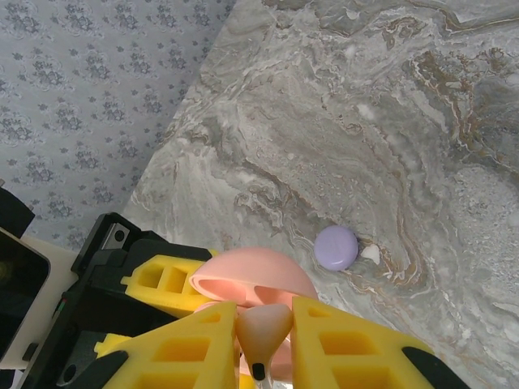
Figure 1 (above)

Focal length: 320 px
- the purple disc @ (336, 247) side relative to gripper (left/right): right
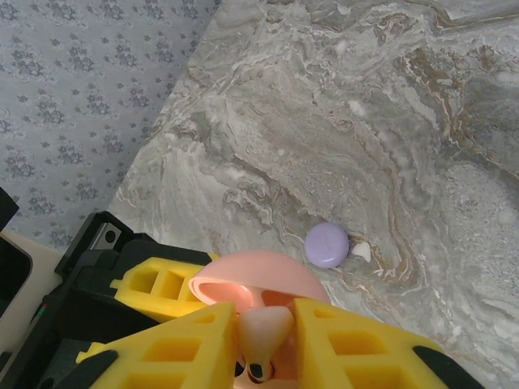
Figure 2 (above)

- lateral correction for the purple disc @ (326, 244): right
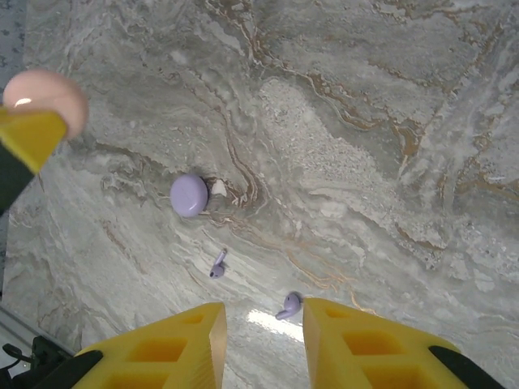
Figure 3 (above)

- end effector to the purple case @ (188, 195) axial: 9.8 inches
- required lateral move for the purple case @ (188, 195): left
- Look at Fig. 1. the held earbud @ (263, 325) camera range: 3.2 inches
